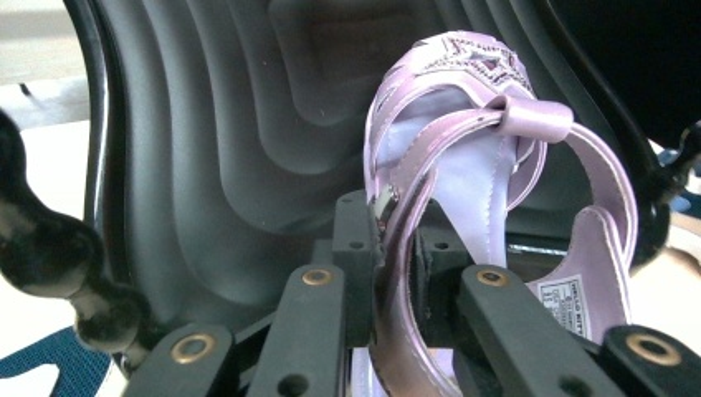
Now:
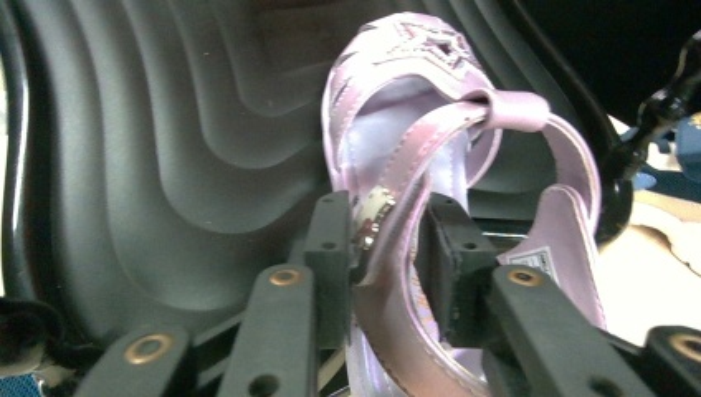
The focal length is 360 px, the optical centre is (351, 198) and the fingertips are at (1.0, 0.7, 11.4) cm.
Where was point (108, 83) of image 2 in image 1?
[176, 88]
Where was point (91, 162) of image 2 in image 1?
[160, 161]
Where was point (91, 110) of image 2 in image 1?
[161, 112]
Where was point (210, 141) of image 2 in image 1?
[266, 146]
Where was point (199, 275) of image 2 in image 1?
[253, 271]
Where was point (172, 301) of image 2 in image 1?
[229, 295]
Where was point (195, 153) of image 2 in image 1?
[252, 156]
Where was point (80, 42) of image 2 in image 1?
[153, 48]
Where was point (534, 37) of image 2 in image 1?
[576, 56]
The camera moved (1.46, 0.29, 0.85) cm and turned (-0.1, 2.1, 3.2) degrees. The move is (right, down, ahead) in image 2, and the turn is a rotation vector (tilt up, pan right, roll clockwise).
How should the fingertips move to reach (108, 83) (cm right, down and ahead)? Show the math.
Match in image 1: (176, 88)
Lens distortion: small
With the camera's turn undone = (176, 88) rotated by (0.1, -2.1, -3.2) degrees = (153, 96)
Disparity in x = 153 - 108 = 45 px
Pixels from centre = 153 - 351 = -198 px
Depth = (focal length * move right - pixels from centre * move ahead) / disparity = (360 * 1.46 - (-198) * 0.85) / 45 = (525.6 - (-168.3)) / 45 = 693.9 / 45 = 15.4 cm
Right of the camera = (x - centre x) * depth / focal length = (108 - 351) * 15.4 / 360 = -10.4 cm
Down from the camera = (y - centre y) * depth / focal length = (83 - 198) * 15.4 / 360 = -4.9 cm
From the fingertips = (right, down, depth) - fingertips = (-10.4, -4.9, 15.4) - (1.0, 0.7, 11.4) = (-11.4, -5.6, 4.0) cm
Between the fingers? no
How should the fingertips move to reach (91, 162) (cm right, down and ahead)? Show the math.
Match in image 1: (160, 161)
Lens distortion: small
With the camera's turn undone = (160, 161) rotated by (0.1, -2.1, -3.2) degrees = (141, 171)
Disparity in x = 141 - 91 = 50 px
Pixels from centre = 141 - 351 = -210 px
Depth = (focal length * move right - pixels from centre * move ahead) / disparity = (360 * 1.46 - (-210) * 0.85) / 50 = (525.6 - (-178.5)) / 50 = 704.1 / 50 = 14.1 cm
Right of the camera = (x - centre x) * depth / focal length = (91 - 351) * 14.1 / 360 = -10.2 cm
Down from the camera = (y - centre y) * depth / focal length = (162 - 198) * 14.1 / 360 = -1.4 cm
From the fingertips = (right, down, depth) - fingertips = (-10.2, -1.4, 14.1) - (1.0, 0.7, 11.4) = (-11.2, -2.1, 2.7) cm
Between the fingers? no
